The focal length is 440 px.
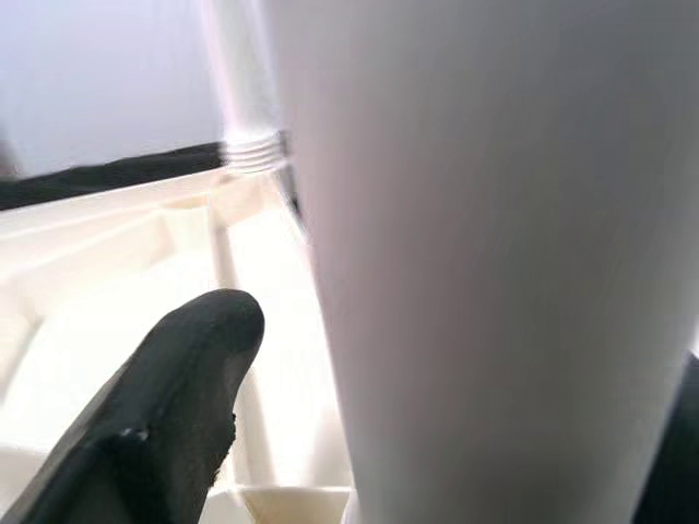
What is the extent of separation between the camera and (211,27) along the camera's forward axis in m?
0.307

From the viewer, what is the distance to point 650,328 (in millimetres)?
59

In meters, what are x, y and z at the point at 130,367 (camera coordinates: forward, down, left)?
(0.067, 0.017, 0.033)

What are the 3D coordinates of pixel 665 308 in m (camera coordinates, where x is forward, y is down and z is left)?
(0.059, 0.007, -0.042)

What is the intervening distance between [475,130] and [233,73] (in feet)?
1.016

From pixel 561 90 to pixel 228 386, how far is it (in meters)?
0.065

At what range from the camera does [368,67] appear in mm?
47

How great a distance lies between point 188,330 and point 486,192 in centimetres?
5.3

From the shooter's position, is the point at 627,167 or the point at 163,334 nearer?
the point at 627,167

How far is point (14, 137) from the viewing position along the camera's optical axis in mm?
525

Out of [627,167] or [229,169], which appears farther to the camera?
[229,169]

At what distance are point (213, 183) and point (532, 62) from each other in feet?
0.947

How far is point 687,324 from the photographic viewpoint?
0.062 meters

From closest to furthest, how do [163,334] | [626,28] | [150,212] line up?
1. [626,28]
2. [163,334]
3. [150,212]

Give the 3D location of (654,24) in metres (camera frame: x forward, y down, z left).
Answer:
(0.044, -0.023, -0.030)

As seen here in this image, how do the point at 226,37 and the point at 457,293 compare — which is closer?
the point at 457,293

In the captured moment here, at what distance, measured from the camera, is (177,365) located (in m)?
0.066

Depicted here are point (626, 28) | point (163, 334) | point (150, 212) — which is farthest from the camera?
point (150, 212)

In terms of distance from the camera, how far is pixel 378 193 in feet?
0.173

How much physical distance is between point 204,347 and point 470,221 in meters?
0.046

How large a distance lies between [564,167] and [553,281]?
1.4 cm

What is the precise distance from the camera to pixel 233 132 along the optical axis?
1.061ft

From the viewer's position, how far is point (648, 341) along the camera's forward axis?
60 millimetres
